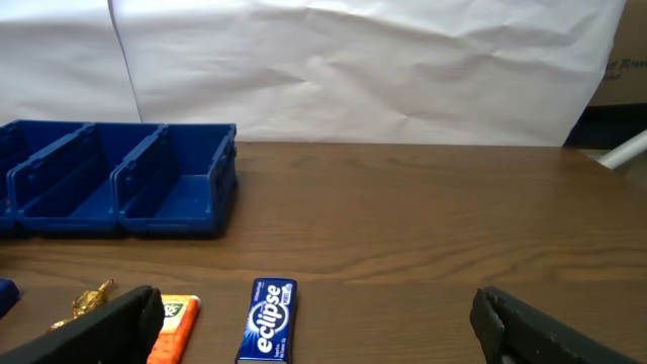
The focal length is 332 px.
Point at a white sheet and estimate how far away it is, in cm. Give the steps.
Position in the image: (354, 70)
Edge pixels: (131, 73), (603, 73)
Size in the image = 603 − 131 = 472 px
Real size ≈ 81.3 cm
Distance = focal length × real size / size in the image = 332 × 81.3 / 472 = 57.2 cm
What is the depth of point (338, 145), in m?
0.615
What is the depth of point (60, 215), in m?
0.385
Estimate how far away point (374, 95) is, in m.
0.582
